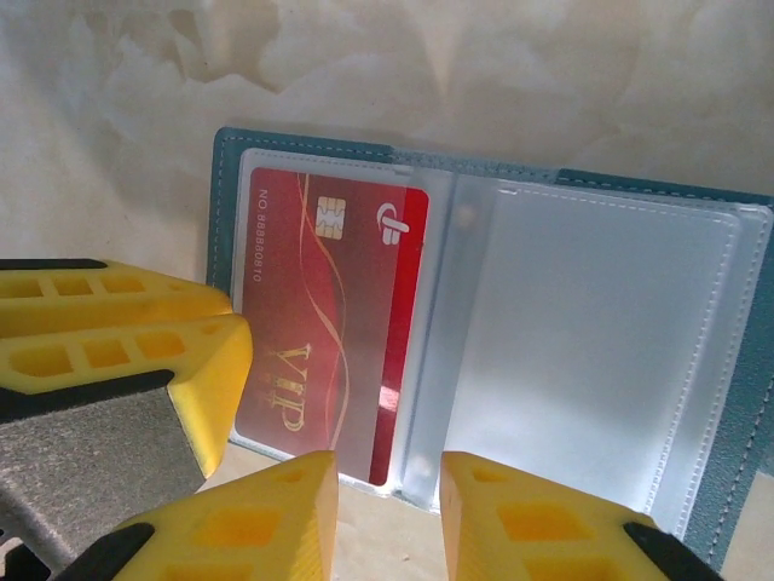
Where in 3D space is the red card, relative to the camera? Use the camera axes x right, y down, z forward and give the answer in m.
-0.014, -0.015, 0.131
